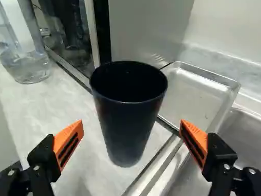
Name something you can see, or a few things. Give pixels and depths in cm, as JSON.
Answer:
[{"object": "pale bench", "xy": [25, 100], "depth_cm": 33.4}]

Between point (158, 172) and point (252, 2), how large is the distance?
0.521 meters

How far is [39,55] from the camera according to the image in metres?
0.350

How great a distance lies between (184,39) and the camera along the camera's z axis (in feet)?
1.636

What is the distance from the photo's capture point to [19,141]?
0.242m

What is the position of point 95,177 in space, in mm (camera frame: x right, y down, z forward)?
(-61, 137, 211)

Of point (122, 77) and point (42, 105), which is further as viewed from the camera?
point (42, 105)

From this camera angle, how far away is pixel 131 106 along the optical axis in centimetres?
10.6

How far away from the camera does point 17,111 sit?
0.989ft

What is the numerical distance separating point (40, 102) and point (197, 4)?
0.605m

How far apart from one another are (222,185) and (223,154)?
26 millimetres

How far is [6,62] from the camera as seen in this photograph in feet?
1.056

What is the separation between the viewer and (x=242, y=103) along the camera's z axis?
0.359 meters

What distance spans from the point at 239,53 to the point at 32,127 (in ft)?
2.118

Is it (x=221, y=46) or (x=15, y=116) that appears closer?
(x=15, y=116)

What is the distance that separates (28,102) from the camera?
1.087 feet

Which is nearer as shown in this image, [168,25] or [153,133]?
[153,133]

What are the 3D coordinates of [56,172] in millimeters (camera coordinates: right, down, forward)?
(-72, 73, 119)
